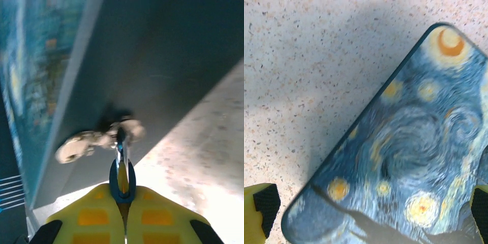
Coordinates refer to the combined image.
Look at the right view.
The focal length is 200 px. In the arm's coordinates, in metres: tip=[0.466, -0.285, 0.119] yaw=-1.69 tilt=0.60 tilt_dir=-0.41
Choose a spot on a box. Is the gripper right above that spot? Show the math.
Box: at (421, 142)
Where the gripper would land: (364, 182)
Gap right in the image ≈ 0.037 m
Gap up in the image ≈ 0.025 m
Image right, in the arm's axes = (cos(yaw), sin(yaw)) = (cos(-1.69), sin(-1.69)) = (-0.119, -0.993)
Image up, in the arm's axes = (-sin(yaw), cos(yaw)) = (0.993, -0.119)
Move = gap right × image right + gap up × image up = 0.037 × (-0.119, -0.993) + 0.025 × (0.993, -0.119) = (0.020, -0.040) m
Target = tip + move = (0.466, -0.285) + (0.020, -0.040) = (0.486, -0.325) m
Length of the move = √(0.020² + (-0.040)²) = 0.045 m
Lined up (within 0.02 m)? 0.045 ≥ 0.02, so no
